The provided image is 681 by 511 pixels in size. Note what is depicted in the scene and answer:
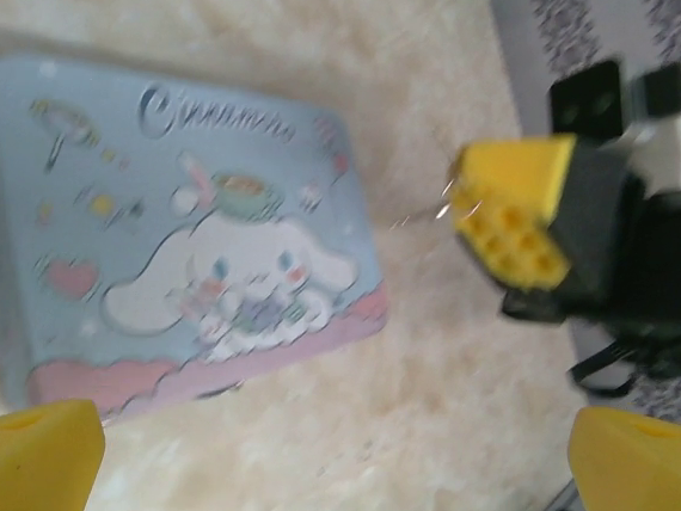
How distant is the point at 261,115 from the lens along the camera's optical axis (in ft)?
0.750

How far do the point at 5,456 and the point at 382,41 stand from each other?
477 mm

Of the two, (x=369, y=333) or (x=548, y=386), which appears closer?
(x=369, y=333)

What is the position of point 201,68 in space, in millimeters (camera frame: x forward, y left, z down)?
(303, 91, -122)

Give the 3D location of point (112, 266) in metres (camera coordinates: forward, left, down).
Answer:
(0.164, 0.081, 0.004)

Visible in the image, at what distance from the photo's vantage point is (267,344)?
203 millimetres

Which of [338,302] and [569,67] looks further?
[569,67]

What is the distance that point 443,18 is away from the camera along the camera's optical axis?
58.1cm

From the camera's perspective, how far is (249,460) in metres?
0.267

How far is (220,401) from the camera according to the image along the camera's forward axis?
26.3 cm

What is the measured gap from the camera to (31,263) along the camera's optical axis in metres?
0.147

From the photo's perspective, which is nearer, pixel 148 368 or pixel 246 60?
pixel 148 368

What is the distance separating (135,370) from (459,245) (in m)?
0.380

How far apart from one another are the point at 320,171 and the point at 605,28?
0.636m

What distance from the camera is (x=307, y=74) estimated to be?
1.235 feet

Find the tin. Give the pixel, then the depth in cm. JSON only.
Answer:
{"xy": [175, 228], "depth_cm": 18.4}

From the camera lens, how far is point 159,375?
0.167 m

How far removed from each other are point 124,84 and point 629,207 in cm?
21.1
